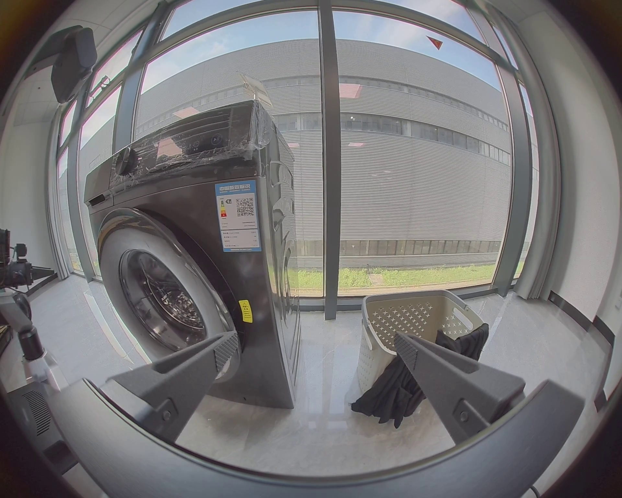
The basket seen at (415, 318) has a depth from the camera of 555 millimetres.
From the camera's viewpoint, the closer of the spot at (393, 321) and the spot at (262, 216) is the spot at (262, 216).
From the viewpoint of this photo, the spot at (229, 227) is 238 millimetres away.
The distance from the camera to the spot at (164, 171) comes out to 202 millimetres.
